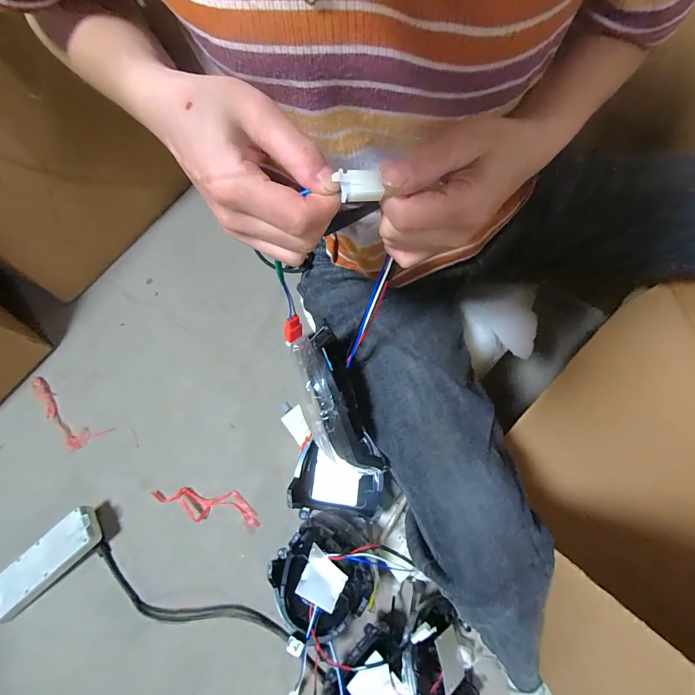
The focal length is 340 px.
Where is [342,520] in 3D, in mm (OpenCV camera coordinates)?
(-7, 243, 478)

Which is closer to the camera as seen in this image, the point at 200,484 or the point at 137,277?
the point at 200,484

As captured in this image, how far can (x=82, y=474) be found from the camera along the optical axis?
2.424 ft

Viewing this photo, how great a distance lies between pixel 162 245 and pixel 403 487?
98.5cm

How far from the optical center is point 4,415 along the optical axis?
2.708ft

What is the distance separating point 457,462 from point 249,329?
0.696 meters

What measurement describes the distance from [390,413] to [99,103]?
114.6 centimetres

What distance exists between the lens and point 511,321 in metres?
0.471

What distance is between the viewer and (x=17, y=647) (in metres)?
0.660

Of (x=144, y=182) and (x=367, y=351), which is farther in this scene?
(x=144, y=182)

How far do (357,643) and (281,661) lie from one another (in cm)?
13.8

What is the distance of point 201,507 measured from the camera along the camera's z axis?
0.668 m

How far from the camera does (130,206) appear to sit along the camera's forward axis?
103.3cm

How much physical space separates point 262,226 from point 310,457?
41.0 centimetres

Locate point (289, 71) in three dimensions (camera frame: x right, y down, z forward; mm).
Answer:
(-30, -144, 174)

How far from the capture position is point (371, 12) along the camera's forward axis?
0.514 feet

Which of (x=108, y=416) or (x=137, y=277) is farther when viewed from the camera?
(x=137, y=277)

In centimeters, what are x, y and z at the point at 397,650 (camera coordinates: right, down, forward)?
(7.0, 42.9, 48.5)

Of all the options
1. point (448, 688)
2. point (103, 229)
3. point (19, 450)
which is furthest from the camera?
point (103, 229)

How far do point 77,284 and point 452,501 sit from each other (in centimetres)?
111.5

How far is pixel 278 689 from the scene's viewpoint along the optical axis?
556 millimetres

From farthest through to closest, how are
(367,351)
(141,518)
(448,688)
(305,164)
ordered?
(141,518)
(448,688)
(367,351)
(305,164)

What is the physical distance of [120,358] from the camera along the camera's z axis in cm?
87.5
